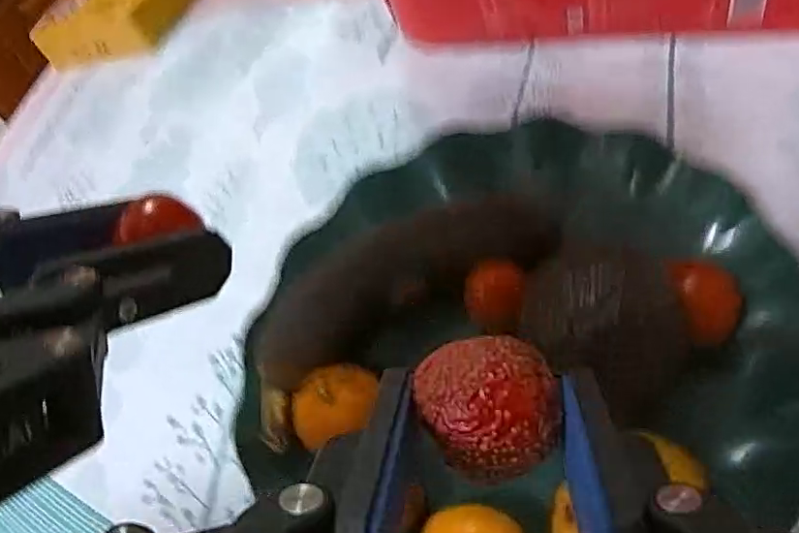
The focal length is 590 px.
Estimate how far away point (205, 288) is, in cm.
13.4
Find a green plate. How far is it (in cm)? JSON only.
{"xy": [751, 402], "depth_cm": 20.2}
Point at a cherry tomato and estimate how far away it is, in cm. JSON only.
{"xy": [158, 214], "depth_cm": 14.3}
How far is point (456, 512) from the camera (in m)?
0.19
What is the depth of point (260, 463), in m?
0.22
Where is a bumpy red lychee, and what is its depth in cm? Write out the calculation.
Location: (486, 397)
Edge pixels: (454, 342), (531, 468)
Apparent span = √((531 - 454)² + (468 - 342)²) = 148 px
True span ≈ 2.8 cm
Depth = focal length · true span / apparent span = 590 · 2.8 / 148 = 11.2 cm
